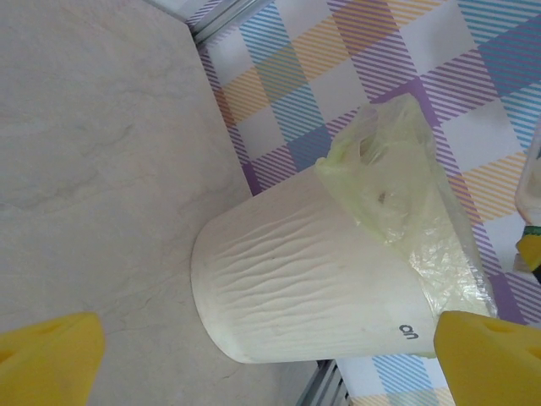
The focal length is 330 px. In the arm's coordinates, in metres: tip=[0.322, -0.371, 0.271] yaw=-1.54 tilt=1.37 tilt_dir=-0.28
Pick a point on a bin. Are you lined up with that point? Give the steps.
Bin: pixel (295, 288)
Spot straight below the gripper: left of the image
Error right in the image ~ 0.182 m
Error up in the image ~ 0.120 m
Image right, in the arm's axes = (cos(yaw), sin(yaw)) = (cos(-1.54), sin(-1.54)) = (0.031, -1.000)
Image up, in the arm's axes = (-sin(yaw), cos(yaw)) = (1.000, 0.031)
Move = error right * image right + error up * image up = 0.182 * (0.031, -1.000) + 0.120 * (1.000, 0.031) = (0.126, -0.178) m
Goal = tip + move = (0.322, -0.371) + (0.126, -0.178) = (0.448, -0.549) m
Length of the move = sqrt(0.126**2 + (-0.178)**2) = 0.218 m
Lined up (within 0.02 m)? 0.218 >= 0.02, so no
